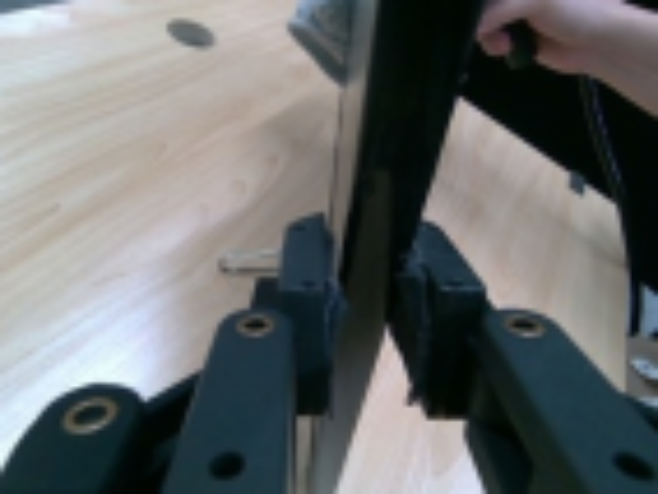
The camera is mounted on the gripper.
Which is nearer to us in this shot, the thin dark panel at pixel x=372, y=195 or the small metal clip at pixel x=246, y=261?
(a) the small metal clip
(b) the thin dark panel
b

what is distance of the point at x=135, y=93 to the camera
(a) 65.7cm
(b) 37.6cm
b

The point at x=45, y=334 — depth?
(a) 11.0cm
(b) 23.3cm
b

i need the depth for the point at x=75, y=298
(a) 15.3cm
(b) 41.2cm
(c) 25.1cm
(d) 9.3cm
c

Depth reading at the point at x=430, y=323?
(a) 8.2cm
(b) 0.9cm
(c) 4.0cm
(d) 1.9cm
a

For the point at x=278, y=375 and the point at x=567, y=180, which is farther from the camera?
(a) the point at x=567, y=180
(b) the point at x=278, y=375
a

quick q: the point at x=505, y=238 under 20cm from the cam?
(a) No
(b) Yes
a

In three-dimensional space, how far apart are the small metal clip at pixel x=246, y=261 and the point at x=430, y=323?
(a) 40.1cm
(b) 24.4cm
b

